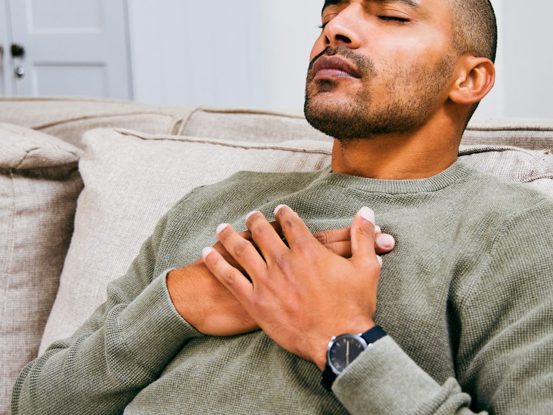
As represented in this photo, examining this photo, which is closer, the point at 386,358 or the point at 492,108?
the point at 386,358

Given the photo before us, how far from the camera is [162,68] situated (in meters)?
2.90

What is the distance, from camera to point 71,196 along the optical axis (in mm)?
1426

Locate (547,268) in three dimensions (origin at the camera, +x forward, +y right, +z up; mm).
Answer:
(786, 277, -62)

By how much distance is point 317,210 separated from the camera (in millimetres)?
998

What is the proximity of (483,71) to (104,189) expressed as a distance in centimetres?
62

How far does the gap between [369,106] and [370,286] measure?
0.27 metres

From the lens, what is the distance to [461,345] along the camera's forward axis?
2.66ft

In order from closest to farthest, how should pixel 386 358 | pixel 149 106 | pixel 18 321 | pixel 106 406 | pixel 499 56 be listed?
pixel 386 358 < pixel 106 406 < pixel 18 321 < pixel 149 106 < pixel 499 56

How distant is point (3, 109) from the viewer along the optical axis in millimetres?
1852

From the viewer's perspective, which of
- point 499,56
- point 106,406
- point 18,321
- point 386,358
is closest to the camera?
point 386,358

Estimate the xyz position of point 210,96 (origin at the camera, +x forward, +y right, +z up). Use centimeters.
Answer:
(299, -25, 42)

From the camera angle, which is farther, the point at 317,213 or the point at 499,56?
the point at 499,56

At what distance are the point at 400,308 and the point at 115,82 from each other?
2.28 metres

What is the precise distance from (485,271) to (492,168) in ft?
0.98

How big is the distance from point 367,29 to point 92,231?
551 millimetres

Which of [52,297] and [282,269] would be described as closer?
[282,269]

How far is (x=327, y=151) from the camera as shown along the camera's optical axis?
1214mm

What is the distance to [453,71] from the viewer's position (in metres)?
1.02

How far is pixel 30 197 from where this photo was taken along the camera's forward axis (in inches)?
53.5

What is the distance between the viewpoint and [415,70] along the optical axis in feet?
3.25

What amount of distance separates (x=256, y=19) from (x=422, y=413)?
2.53m

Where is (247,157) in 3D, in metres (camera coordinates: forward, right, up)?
(1.24, -0.05, 0.08)
